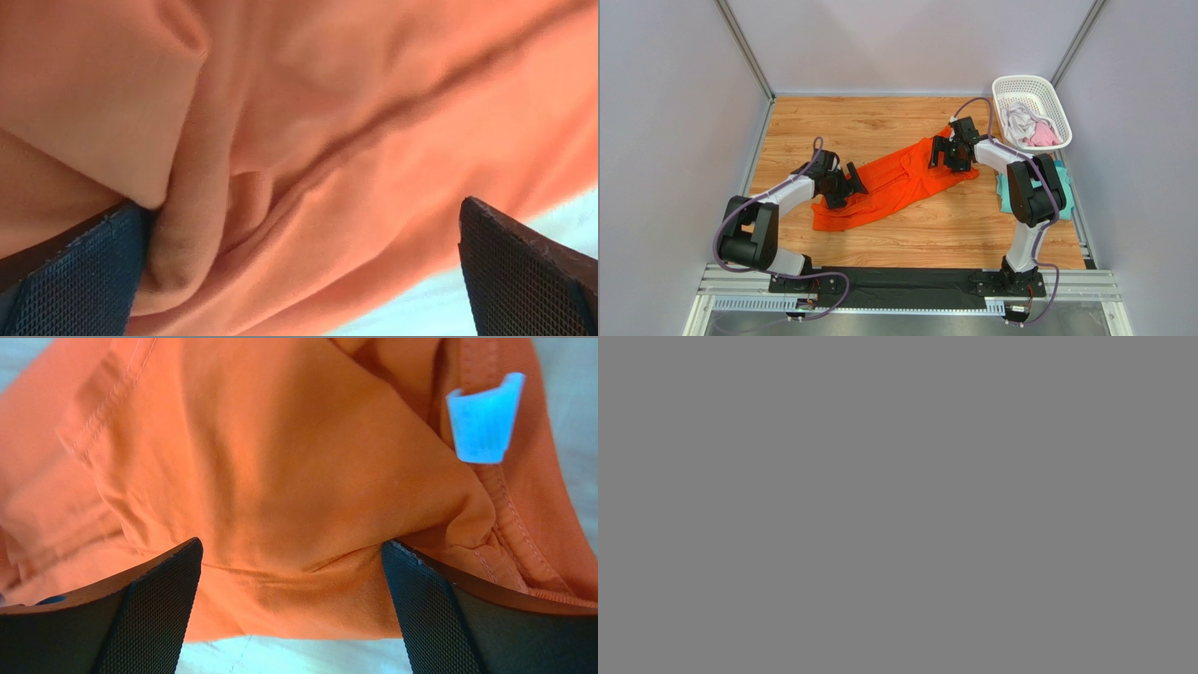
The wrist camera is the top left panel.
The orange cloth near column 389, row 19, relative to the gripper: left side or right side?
Right

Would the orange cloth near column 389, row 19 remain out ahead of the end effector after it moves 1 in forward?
Yes

